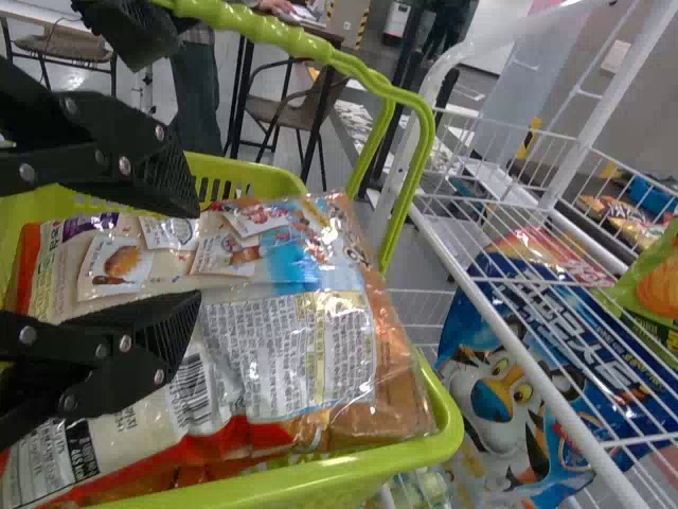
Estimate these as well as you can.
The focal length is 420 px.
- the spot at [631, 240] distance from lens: 104.0 cm
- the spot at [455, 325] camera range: 55.1 cm
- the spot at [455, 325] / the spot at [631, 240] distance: 76.7 cm
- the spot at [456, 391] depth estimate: 51.9 cm
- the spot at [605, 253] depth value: 50.4 cm
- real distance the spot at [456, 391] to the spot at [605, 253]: 24.8 cm
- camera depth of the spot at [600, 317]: 43.4 cm
